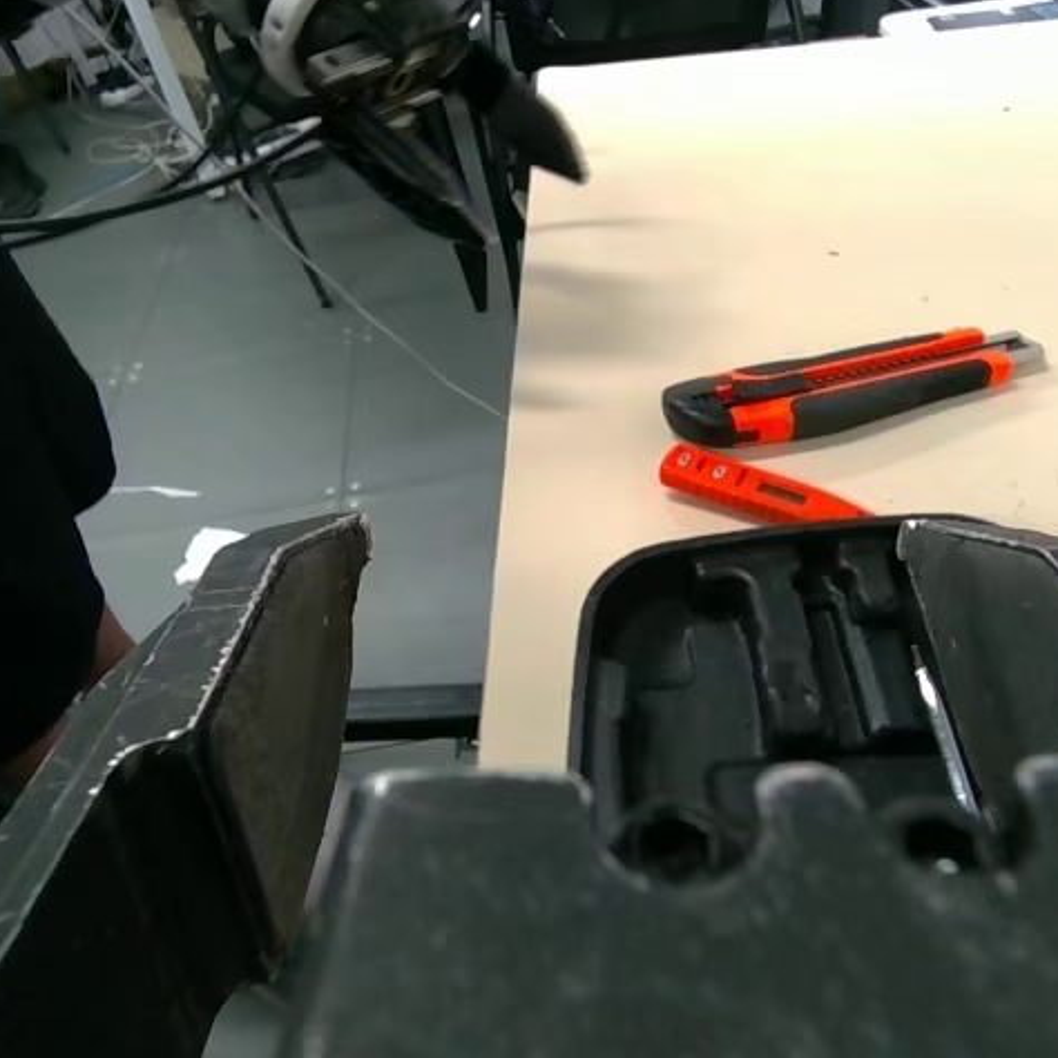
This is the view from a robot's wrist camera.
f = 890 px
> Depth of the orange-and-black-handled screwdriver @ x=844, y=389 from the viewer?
about 33.7 cm
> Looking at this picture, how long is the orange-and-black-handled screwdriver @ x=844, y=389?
about 15.2 cm
